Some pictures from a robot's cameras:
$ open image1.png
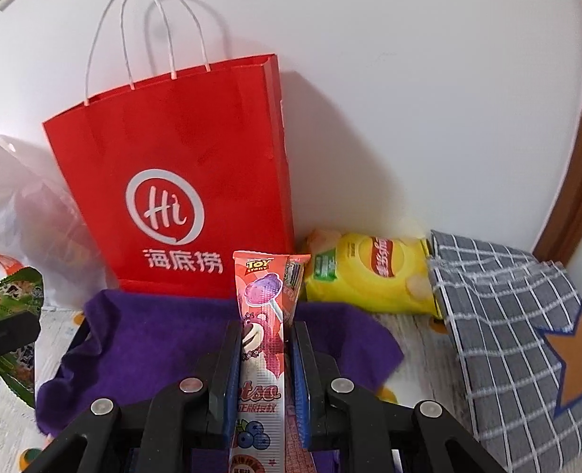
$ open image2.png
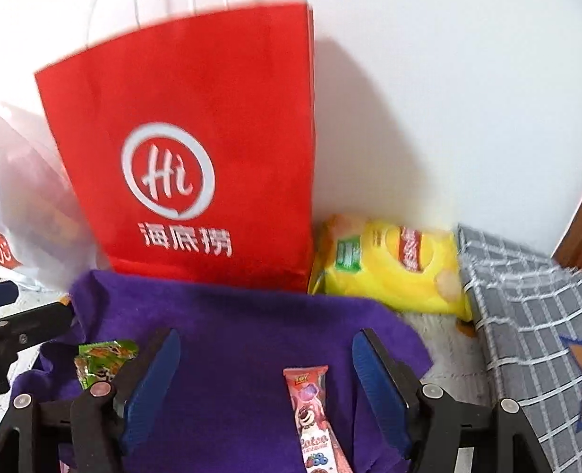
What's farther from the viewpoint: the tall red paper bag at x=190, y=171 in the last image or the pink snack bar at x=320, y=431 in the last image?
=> The tall red paper bag, it's more distant.
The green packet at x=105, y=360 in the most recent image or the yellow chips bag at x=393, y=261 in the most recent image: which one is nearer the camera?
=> The green packet sits closer.
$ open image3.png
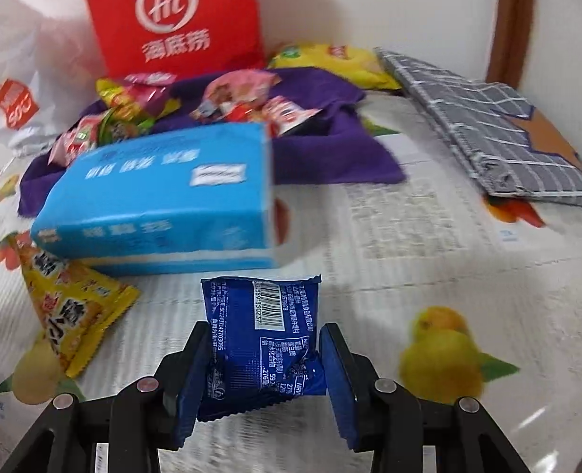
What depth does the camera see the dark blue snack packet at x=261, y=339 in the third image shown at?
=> Around 4.1 inches.
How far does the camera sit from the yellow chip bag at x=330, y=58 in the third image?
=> Roughly 14.2 inches from the viewpoint.
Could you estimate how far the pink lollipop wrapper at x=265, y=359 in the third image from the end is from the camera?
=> 3.7 inches or so.
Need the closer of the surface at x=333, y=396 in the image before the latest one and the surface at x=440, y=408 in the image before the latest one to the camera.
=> The surface at x=440, y=408 in the image before the latest one is nearer.
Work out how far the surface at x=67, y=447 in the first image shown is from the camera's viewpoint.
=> Somewhere near 1.5 inches.
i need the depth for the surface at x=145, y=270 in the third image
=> Estimated at 6.6 inches.
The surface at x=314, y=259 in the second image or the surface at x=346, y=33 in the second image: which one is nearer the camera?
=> Going with the surface at x=346, y=33 in the second image.
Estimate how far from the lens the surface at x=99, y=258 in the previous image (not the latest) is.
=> That's 12.1 inches.
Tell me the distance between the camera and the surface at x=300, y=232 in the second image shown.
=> The depth is 9.0 inches.
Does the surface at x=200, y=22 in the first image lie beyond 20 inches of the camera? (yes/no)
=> No
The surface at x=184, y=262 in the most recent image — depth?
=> It's 6.3 inches away.
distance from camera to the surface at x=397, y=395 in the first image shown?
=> I'd estimate 9.7 inches.
